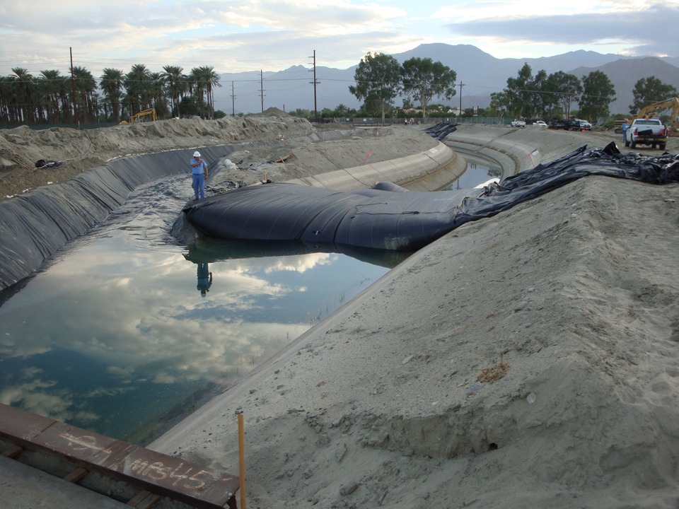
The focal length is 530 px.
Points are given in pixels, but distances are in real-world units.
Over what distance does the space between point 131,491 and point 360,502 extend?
2006 mm

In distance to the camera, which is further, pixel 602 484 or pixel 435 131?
pixel 435 131

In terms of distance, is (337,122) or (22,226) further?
(337,122)

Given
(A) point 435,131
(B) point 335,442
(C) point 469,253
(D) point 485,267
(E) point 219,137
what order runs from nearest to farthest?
1. (B) point 335,442
2. (D) point 485,267
3. (C) point 469,253
4. (E) point 219,137
5. (A) point 435,131

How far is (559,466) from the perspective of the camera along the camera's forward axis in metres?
3.64

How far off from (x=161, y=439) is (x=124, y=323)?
4.53 m

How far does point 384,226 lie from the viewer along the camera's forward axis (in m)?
15.0

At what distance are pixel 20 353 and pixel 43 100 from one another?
56.5m

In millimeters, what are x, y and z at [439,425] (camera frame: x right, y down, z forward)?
(839, 1433, 4441)

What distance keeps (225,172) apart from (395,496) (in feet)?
65.4

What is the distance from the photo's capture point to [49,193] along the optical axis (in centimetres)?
1662

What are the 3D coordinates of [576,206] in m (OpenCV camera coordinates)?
(4.41, -0.90, 9.87)

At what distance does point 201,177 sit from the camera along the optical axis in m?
17.7

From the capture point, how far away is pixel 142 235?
56.1 ft

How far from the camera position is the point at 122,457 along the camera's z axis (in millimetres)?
4781

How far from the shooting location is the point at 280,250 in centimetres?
1578

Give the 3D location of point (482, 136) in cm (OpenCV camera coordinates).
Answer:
(1543, -1283, 5734)

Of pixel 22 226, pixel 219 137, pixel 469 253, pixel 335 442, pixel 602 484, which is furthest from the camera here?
pixel 219 137

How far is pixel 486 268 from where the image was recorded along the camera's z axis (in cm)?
889

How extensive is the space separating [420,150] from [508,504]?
36815 millimetres

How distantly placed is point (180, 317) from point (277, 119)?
141 feet

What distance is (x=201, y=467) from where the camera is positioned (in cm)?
467

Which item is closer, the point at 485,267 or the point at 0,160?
the point at 485,267
